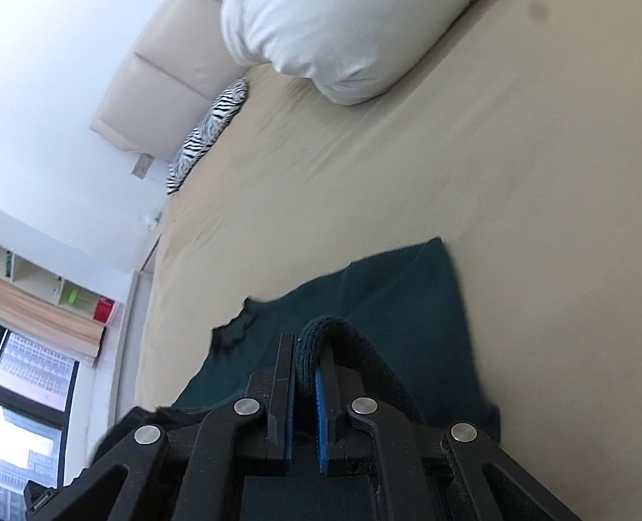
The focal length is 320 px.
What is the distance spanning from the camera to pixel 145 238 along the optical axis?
220.9cm

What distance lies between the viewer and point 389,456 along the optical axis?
6.4cm

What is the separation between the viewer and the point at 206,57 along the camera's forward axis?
1432 mm

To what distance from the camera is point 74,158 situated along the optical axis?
5.592 feet

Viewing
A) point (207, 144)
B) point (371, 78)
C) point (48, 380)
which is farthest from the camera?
point (48, 380)

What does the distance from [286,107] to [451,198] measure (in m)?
0.65

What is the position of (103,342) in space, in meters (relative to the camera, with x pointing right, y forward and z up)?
(-1.788, 2.182, -0.665)

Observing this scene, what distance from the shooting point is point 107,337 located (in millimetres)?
2028

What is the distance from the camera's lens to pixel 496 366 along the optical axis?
0.20m

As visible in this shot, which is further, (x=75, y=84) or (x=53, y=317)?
(x=53, y=317)

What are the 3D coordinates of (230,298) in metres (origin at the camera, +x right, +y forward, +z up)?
(-0.162, 0.570, -0.068)

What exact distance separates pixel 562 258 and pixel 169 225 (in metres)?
1.41

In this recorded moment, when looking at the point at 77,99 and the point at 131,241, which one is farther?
the point at 131,241

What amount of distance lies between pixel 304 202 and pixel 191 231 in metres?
0.60

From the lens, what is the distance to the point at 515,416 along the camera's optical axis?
17.6 cm

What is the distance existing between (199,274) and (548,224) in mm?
722

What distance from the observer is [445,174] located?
12.34 inches

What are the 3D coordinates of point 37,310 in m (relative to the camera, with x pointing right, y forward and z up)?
(-2.412, 1.962, -0.403)

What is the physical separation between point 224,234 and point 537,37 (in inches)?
28.07

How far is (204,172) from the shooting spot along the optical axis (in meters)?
1.21

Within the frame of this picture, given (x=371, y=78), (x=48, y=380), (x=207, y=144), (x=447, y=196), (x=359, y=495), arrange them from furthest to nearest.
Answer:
(x=48, y=380), (x=207, y=144), (x=371, y=78), (x=447, y=196), (x=359, y=495)

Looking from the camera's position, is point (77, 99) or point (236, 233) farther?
point (77, 99)

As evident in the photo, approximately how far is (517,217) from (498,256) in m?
0.04
